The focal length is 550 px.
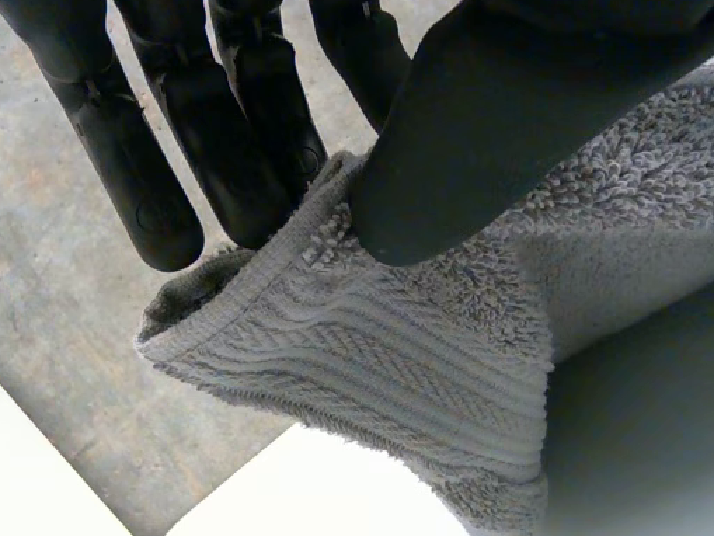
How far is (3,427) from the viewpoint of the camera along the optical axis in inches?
23.31

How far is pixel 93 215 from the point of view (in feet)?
2.02

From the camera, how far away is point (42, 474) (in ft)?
1.98

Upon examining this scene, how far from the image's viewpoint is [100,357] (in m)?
0.62

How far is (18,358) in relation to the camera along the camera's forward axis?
0.60 m

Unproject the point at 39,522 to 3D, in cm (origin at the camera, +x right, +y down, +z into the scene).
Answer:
(-33.8, 27.2, 57.1)

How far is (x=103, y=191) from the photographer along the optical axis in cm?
61.5

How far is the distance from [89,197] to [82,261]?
0.07 metres

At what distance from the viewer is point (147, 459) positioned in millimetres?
631

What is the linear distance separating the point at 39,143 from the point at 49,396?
0.29m

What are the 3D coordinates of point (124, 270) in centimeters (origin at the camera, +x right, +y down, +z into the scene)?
(-27.0, 0.3, 62.2)

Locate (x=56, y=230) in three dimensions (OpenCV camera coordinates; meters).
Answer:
(-0.343, -0.042, 0.607)

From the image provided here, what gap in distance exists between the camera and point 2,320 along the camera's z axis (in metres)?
0.60

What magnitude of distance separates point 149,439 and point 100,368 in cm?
10.1

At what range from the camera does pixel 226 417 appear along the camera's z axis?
0.65m

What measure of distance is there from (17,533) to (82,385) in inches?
6.16

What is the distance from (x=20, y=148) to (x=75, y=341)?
0.23 meters
